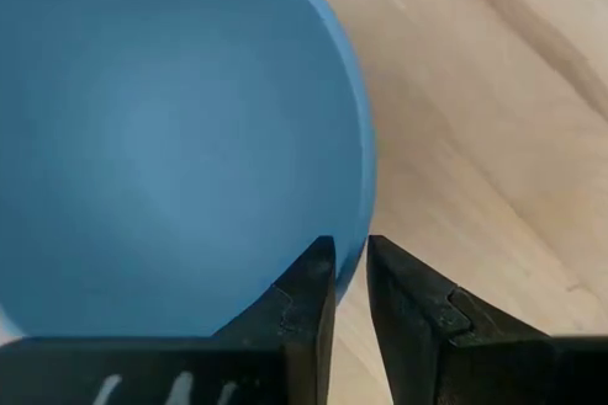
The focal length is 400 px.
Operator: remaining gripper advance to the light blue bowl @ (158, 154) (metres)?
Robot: 0.057 metres.
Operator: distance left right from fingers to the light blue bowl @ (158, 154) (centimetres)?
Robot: 7.5 centimetres left.
